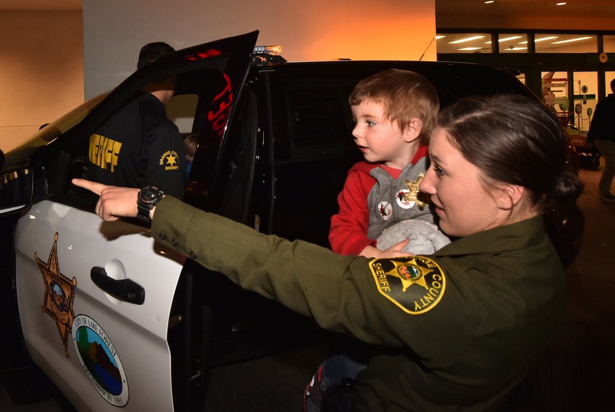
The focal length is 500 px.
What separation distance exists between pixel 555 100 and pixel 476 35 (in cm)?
317

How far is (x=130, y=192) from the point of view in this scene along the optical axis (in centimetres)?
109

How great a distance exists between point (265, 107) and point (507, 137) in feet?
3.92

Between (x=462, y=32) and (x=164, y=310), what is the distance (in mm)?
11914

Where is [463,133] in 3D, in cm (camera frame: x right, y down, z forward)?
(30, -14, 95)

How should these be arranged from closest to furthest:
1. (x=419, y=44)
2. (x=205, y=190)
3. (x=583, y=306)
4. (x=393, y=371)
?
(x=393, y=371) → (x=205, y=190) → (x=583, y=306) → (x=419, y=44)

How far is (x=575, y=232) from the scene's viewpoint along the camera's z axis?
8.27 ft

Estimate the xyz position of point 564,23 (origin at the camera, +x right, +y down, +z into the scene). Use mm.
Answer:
(6535, -4639, 12664)

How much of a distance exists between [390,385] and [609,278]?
374cm

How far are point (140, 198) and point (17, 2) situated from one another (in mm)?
10684

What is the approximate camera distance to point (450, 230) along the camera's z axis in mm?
1044

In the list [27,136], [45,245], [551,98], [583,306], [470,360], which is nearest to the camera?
[470,360]

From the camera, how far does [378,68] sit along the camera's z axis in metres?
2.39

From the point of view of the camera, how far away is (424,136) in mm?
1755

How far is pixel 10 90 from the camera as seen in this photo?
10555 millimetres

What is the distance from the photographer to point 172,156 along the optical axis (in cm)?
174

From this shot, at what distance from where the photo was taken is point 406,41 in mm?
6969

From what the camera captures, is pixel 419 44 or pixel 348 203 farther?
pixel 419 44

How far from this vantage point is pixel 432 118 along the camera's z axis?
5.70ft

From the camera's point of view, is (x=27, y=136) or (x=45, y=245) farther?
(x=27, y=136)

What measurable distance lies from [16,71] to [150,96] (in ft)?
34.6

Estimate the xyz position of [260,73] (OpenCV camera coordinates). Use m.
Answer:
(-0.19, -0.53, 2.01)

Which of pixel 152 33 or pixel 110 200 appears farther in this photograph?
pixel 152 33
